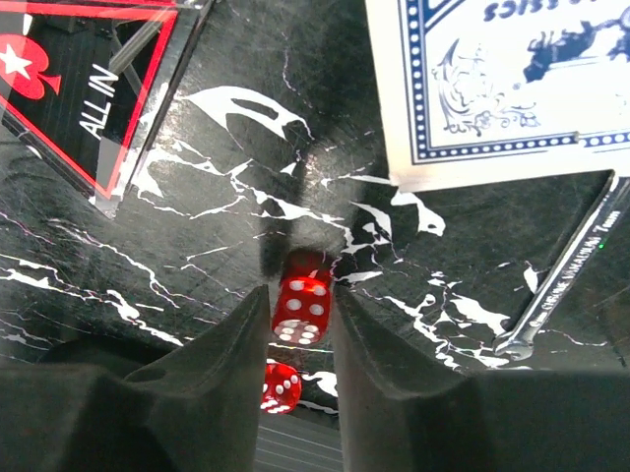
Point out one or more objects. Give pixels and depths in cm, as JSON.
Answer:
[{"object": "table", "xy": [182, 246], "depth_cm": 14.2}]

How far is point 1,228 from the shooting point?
145mm

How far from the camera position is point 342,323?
0.109 meters

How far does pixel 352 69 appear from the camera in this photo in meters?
0.092

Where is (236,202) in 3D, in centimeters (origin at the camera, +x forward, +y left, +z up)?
(12.4, 2.3, 1.0)

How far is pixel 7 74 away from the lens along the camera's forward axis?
0.298ft

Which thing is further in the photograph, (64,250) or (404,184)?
(64,250)

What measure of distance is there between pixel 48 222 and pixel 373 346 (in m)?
0.116

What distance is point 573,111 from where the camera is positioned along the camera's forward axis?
0.075 m

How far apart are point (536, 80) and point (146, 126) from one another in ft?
0.273

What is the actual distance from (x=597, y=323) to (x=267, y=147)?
0.431 ft

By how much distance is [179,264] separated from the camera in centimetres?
14.9

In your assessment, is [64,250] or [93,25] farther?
[64,250]

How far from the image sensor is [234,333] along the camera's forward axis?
0.098 m

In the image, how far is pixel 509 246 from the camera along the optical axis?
0.128 metres

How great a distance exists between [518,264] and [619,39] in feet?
0.259

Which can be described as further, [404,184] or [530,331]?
[530,331]

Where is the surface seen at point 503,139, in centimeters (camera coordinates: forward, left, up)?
(8.0, -3.5, 1.8)
